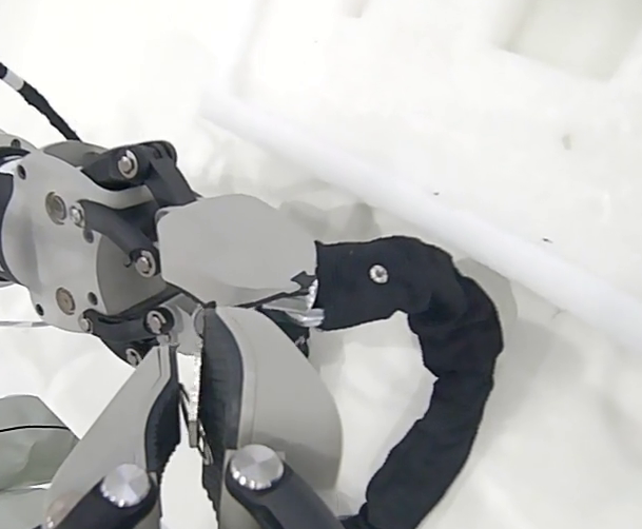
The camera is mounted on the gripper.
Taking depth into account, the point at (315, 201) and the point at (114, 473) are 253 mm apart.
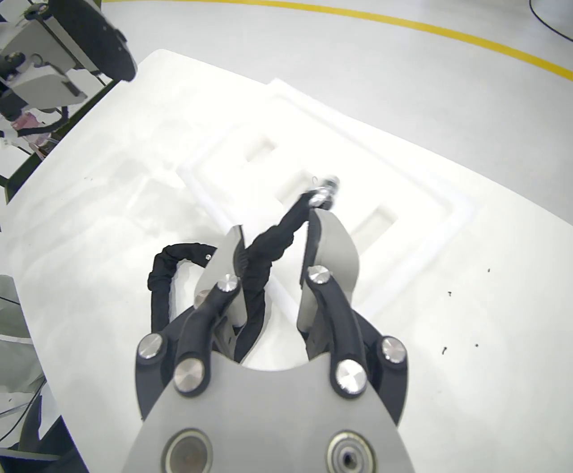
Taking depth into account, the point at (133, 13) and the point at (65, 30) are 3815 mm apart.
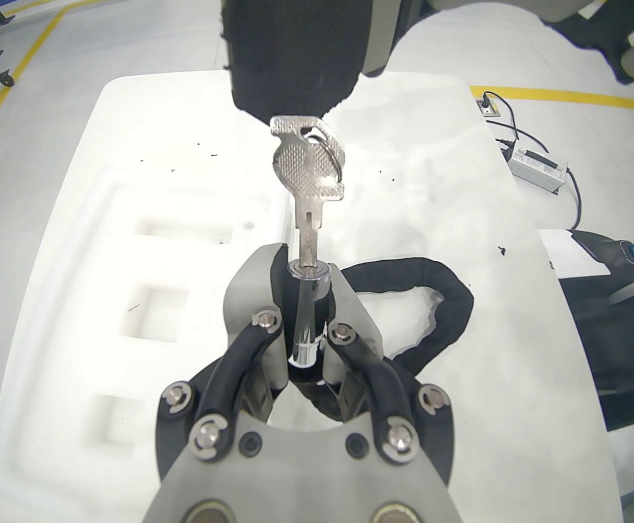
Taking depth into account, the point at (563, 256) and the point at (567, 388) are 485 mm apart.
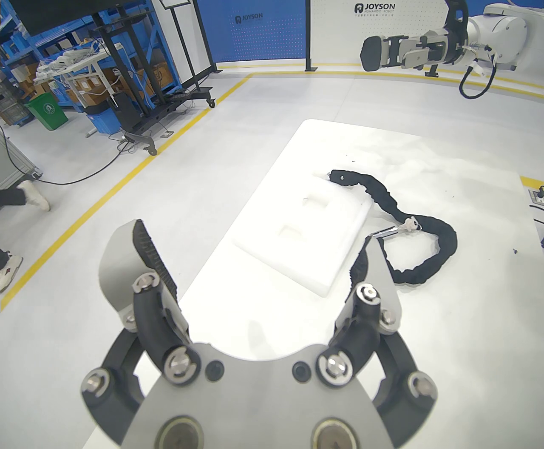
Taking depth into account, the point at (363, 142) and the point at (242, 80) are 2927 mm apart.
